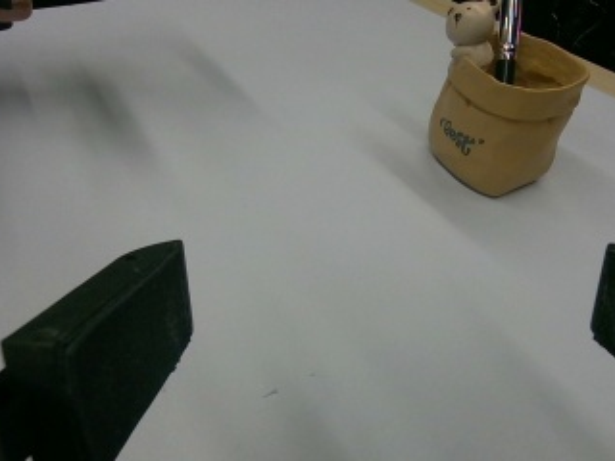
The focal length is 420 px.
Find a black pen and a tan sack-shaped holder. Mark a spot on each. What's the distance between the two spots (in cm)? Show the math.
Black pen: at (510, 41), depth ~ 25.3 cm
Tan sack-shaped holder: at (498, 121), depth ~ 23.4 cm
Difference across the image ~ 5.7 cm
Depth difference = 25.3 - 23.4 = 1.9 cm
Total distance = sqrt(difference across the image**2 + depth difference**2) = sqrt(5.7**2 + 1.9**2) = 6.0 cm
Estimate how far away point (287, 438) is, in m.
0.165
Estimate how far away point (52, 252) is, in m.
0.227
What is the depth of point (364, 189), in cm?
27.3
